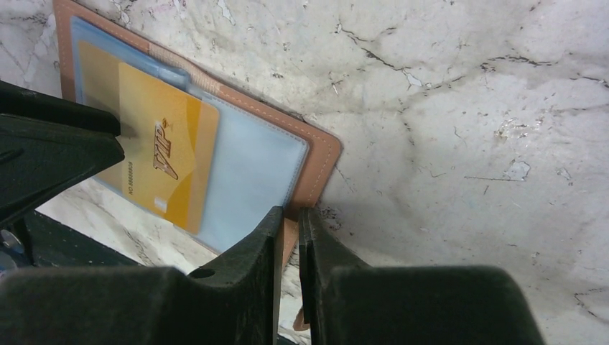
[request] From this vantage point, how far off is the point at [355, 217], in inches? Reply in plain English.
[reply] Relative to the camera, the point at [355, 217] sits at a depth of 5.7 in.
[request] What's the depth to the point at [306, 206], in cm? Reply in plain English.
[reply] The estimated depth of the point at [306, 206] from the camera is 15.0 cm.
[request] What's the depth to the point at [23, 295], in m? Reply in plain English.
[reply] The camera sees the point at [23, 295] at a depth of 0.032 m.
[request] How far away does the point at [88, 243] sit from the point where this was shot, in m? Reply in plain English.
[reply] Seen from the camera, the point at [88, 243] lies at a depth of 0.268 m.
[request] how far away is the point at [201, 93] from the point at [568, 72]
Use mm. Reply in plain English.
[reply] The distance of the point at [568, 72] from the point at [201, 93] is about 137 mm.
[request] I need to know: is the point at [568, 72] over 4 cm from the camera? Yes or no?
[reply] Yes.
